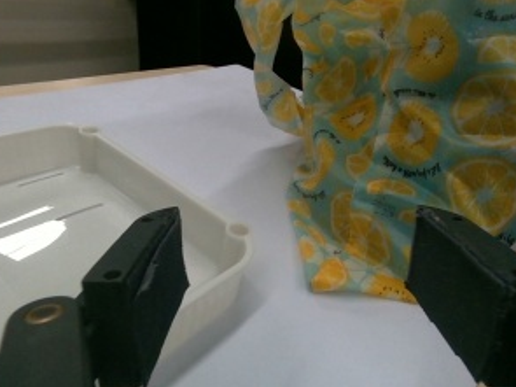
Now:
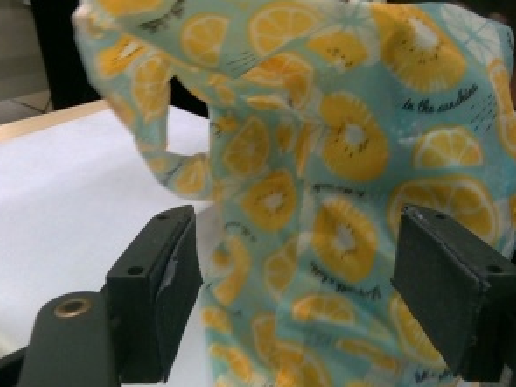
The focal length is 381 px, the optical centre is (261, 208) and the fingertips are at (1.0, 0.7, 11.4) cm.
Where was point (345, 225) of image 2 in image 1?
[416, 120]
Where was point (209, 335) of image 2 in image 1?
[293, 215]
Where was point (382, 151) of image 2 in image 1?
[453, 52]
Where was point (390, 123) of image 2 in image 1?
[463, 27]
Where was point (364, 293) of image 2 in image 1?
[426, 171]
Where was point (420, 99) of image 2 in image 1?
[488, 10]
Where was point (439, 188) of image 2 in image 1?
[495, 82]
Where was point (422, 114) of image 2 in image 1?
[488, 21]
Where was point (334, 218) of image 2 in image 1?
[408, 117]
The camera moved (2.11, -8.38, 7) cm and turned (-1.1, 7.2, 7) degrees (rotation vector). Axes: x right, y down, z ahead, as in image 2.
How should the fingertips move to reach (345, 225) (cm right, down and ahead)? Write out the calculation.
Same point in image 1: (416, 120)
Lens distortion: small
Without the rotation = (416, 120) rotated by (1.1, -7.2, -7) degrees = (352, 101)
Parallax in y = 101 - 225 = -124 px
Pixels from centre = 101 - 208 = -107 px
Depth = (focal length * move down - pixels from centre * move ahead) / parallax = (381 * (-8.38) - (-107) * 7) / (-124) = (-3192.78 - (-749)) / (-124) = -2443.78 / (-124) = 19.7 cm
Right of the camera = (x - centre x) * depth / focal length = (345 - 261) * 19.7 / 381 = 4.3 cm
Down from the camera = (y - centre y) * depth / focal length = (225 - 208) * 19.7 / 381 = 0.9 cm
Offset = (right, down, depth) - fingertips = (4.3, 0.9, 19.7) - (1.0, 0.7, 11.4) = (3.3, 0.2, 8.3) cm
Would the fingertips close on that exact spot? no
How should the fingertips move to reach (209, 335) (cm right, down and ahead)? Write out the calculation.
Same point in image 1: (293, 215)
Lens distortion: small
Without the rotation = (293, 215) rotated by (1.1, -7.2, -7) degrees = (245, 207)
Parallax in y = 207 - 335 = -128 px
Pixels from centre = 207 - 208 = -1 px
Depth = (focal length * move down - pixels from centre * move ahead) / parallax = (381 * (-8.38) - (-1) * 7) / (-128) = (-3192.78 - (-7)) / (-128) = -3185.78 / (-128) = 24.9 cm
Right of the camera = (x - centre x) * depth / focal length = (209 - 261) * 24.9 / 381 = -3.4 cm
Down from the camera = (y - centre y) * depth / focal length = (335 - 208) * 24.9 / 381 = 8.3 cm
Offset = (right, down, depth) - fingertips = (-3.4, 8.3, 24.9) - (1.0, 0.7, 11.4) = (-4.4, 7.6, 13.5) cm
Would the fingertips close on that exact spot? no
